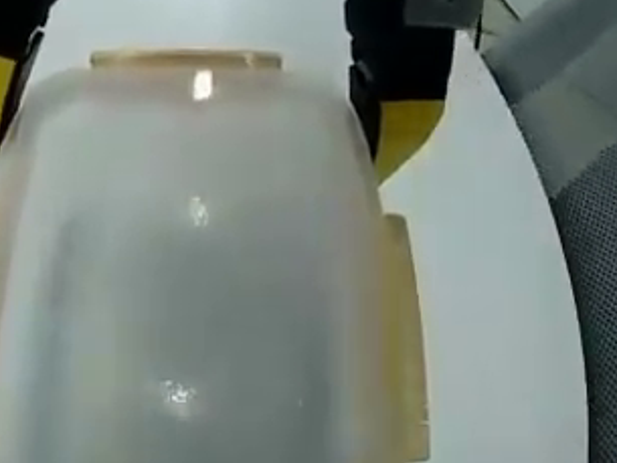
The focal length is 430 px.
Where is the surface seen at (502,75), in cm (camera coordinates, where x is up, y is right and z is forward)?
(13.2, 17.2, 32.0)

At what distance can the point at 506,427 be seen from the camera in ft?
0.58

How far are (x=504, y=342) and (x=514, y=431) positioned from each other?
1.70 inches

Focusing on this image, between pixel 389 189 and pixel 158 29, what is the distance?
16.8 centimetres

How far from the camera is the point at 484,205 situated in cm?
23.3

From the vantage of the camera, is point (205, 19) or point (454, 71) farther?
point (454, 71)

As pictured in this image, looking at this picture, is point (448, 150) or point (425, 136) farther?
point (448, 150)

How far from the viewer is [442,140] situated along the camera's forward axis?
24.7cm

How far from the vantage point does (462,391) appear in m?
0.18

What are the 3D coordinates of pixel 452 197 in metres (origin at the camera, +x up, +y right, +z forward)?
(0.021, 0.080, 0.227)

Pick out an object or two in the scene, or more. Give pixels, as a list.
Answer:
- clear plastic food container (177,393)

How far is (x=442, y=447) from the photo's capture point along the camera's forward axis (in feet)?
0.54

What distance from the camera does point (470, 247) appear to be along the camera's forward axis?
0.705 ft

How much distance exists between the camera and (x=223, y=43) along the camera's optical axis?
0.797ft

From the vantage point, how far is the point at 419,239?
207 millimetres

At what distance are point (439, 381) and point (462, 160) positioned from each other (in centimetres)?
12.9

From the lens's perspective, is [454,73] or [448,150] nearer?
[448,150]

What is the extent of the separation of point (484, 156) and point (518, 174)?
1.14 inches
